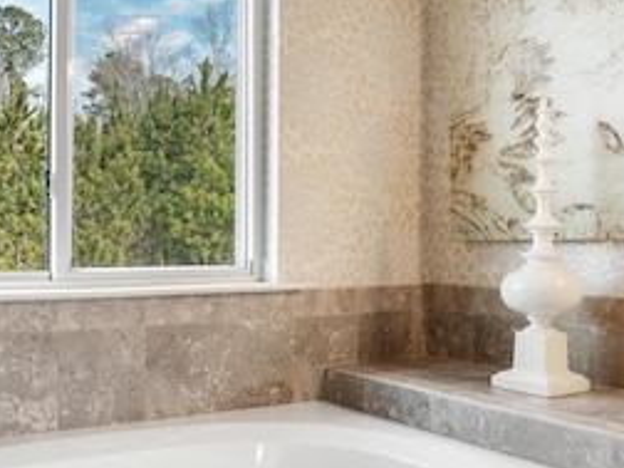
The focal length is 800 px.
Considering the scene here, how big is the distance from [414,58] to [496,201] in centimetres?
60

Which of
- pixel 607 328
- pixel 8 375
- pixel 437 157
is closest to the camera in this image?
pixel 8 375

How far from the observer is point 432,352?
281 cm

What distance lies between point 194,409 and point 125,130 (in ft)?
2.73

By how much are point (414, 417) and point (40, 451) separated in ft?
3.34

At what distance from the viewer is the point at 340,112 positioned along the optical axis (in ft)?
8.62

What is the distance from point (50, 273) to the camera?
2.08 meters

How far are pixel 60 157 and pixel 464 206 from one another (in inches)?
52.0

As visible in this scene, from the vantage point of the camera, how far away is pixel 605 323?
2382 mm

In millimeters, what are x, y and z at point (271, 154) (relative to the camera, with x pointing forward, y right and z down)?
(2469, -136, -243)

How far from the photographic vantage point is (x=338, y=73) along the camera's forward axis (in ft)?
8.59

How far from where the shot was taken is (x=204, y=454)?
6.50 ft

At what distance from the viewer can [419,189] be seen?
2.87 m

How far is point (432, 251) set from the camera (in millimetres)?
2840

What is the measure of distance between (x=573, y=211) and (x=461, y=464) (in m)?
0.87

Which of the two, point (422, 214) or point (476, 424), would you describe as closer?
point (476, 424)

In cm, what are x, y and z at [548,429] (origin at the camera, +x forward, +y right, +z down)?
(194, 53, 45)

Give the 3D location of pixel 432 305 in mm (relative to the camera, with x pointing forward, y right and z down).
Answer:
(2831, 391, 247)

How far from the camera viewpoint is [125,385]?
6.92ft

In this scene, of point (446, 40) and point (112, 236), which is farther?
point (446, 40)

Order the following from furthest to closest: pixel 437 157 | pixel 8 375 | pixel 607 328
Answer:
pixel 437 157
pixel 607 328
pixel 8 375

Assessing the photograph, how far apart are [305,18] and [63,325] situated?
4.01ft
